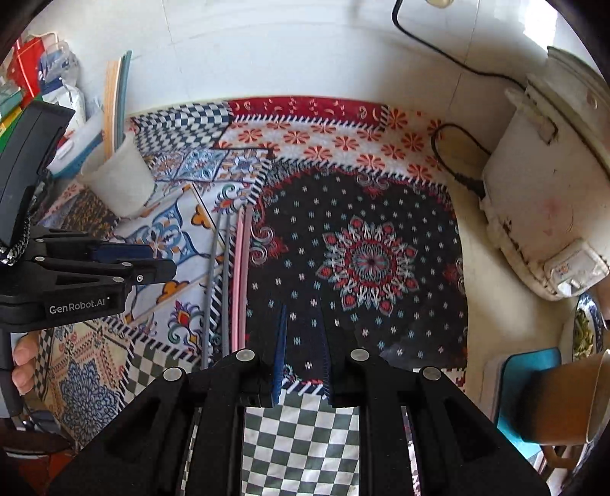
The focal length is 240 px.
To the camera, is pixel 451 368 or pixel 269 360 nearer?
pixel 269 360

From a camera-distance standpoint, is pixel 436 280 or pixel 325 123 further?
pixel 325 123

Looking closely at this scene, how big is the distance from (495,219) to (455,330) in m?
0.139

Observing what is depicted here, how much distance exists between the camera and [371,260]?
216 millimetres

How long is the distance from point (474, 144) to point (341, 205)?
0.262 m

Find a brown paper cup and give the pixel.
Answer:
(564, 401)

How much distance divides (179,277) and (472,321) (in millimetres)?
297

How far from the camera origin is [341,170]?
0.272 metres

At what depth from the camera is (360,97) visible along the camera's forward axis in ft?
0.896

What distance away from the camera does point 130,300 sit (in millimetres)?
201

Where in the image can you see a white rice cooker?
[545,214]

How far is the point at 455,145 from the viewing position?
27.9 cm

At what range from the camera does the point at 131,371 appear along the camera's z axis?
16.7 centimetres

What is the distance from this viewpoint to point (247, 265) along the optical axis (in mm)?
216

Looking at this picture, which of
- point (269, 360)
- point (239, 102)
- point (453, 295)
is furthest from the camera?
point (239, 102)

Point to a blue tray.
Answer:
(515, 380)

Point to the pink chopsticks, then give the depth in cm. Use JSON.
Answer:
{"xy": [244, 274], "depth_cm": 21.2}

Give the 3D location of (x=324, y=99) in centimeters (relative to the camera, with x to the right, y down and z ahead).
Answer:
(3.6, -21.5, 28.0)

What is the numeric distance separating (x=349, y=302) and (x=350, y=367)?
12.7cm

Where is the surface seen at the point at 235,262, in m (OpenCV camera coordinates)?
(-0.059, 0.009, 0.216)

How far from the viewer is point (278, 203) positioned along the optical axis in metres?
0.250
